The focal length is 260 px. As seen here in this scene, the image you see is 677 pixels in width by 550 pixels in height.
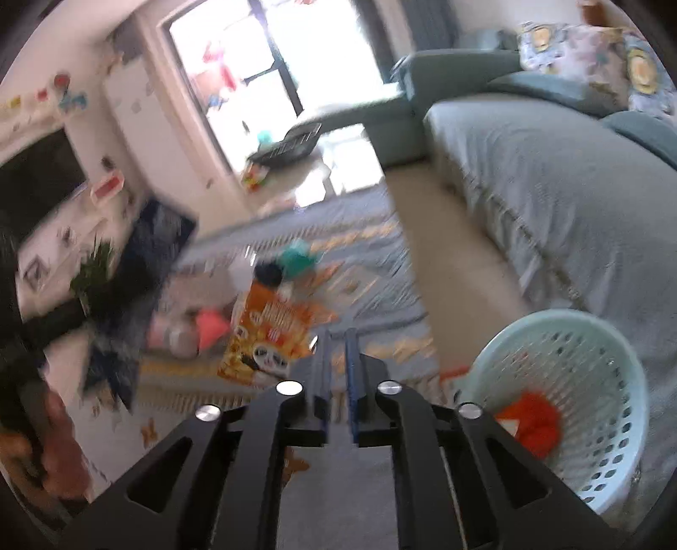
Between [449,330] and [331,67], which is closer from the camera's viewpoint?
[449,330]

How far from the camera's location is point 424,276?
79.7 centimetres

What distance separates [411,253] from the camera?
0.883 metres

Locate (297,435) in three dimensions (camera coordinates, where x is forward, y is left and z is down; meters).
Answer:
(0.066, 0.012, 0.047)

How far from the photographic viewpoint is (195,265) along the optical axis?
0.981ft

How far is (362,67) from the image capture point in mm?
1914

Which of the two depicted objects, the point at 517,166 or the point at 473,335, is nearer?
the point at 517,166

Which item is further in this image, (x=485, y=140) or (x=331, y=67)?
(x=331, y=67)

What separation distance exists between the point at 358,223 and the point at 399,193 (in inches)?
35.52

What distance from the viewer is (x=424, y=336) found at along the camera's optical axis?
0.718ft

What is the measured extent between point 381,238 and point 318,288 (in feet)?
0.351

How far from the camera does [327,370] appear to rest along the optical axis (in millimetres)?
95

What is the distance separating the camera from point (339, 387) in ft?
0.680

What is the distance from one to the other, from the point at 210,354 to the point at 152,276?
8.19 inches

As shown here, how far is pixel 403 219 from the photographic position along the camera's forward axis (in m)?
1.037

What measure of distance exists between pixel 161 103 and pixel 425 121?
84.27 inches

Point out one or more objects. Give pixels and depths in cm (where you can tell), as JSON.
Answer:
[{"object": "orange snack bag", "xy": [271, 339]}, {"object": "pale green basket", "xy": [593, 339]}, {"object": "teal cup", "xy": [298, 260], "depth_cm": 32.6}, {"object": "TV stand", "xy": [51, 237]}]

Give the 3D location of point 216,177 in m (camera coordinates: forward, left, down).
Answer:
(2.357, 1.259, -1.008)
